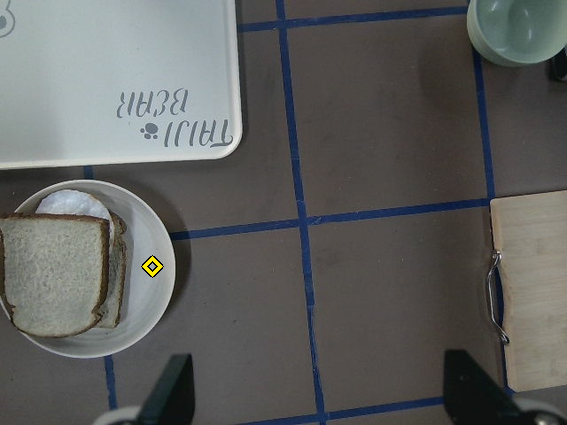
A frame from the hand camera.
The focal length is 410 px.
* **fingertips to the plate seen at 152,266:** 364mm.
